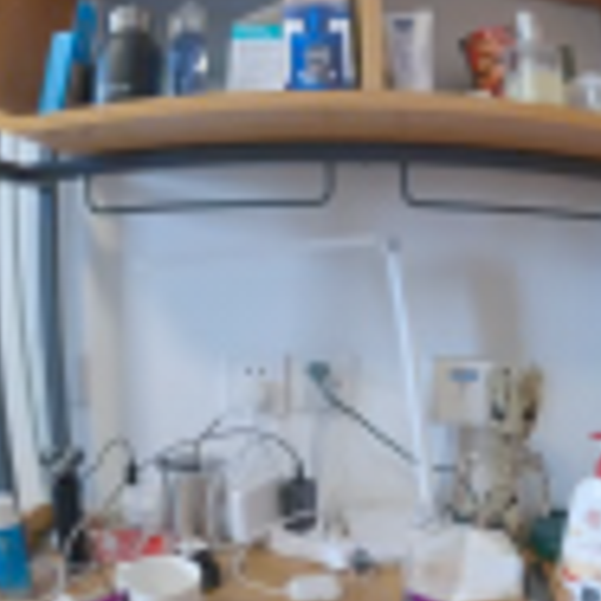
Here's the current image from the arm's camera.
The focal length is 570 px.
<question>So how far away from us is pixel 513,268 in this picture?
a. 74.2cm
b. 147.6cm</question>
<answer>a</answer>
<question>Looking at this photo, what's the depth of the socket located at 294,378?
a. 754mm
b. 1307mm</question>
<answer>a</answer>
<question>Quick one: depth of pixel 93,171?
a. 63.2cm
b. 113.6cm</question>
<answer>a</answer>
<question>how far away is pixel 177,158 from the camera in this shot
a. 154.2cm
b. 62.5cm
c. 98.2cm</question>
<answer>b</answer>
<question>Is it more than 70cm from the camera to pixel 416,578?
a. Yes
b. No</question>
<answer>b</answer>
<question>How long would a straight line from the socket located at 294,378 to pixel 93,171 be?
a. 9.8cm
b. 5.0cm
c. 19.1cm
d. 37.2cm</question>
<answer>d</answer>
